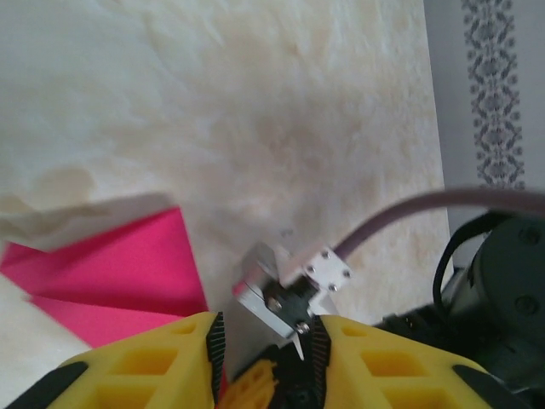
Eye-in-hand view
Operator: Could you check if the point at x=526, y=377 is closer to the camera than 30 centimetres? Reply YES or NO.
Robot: YES.
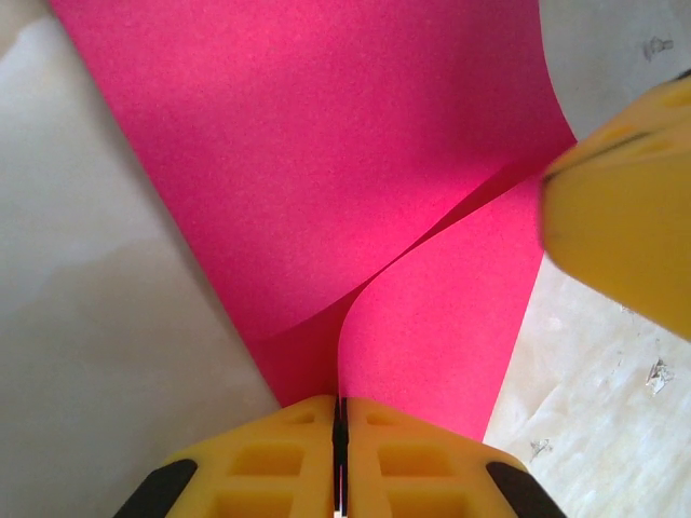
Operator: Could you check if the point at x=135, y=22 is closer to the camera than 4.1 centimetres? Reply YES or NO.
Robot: NO.
